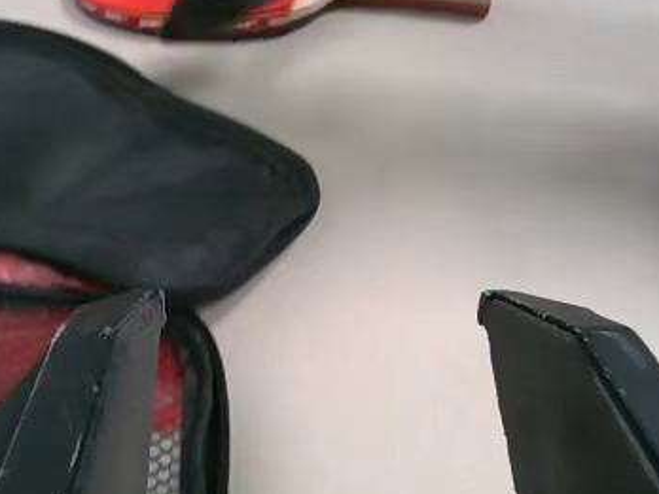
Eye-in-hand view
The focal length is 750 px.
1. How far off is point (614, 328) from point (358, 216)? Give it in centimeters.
21.0 cm
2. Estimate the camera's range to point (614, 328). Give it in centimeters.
8.4 cm
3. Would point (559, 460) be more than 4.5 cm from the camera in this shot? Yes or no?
yes
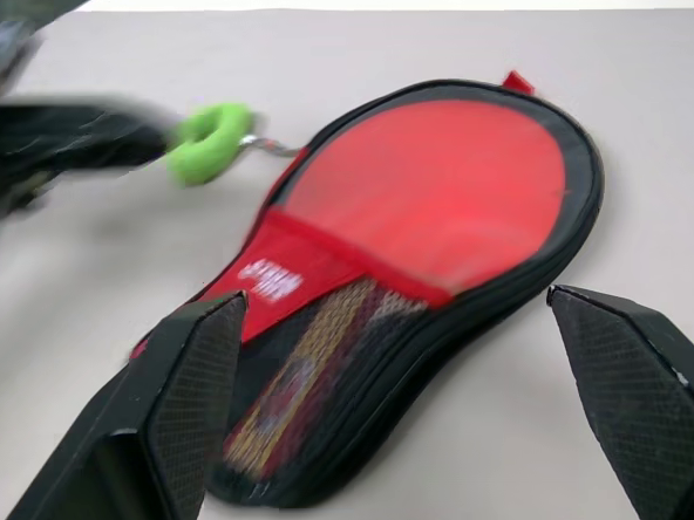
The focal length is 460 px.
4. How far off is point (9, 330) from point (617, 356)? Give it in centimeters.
31.4 cm
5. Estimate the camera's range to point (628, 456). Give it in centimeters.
7.6 cm
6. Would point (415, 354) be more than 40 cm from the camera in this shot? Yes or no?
no
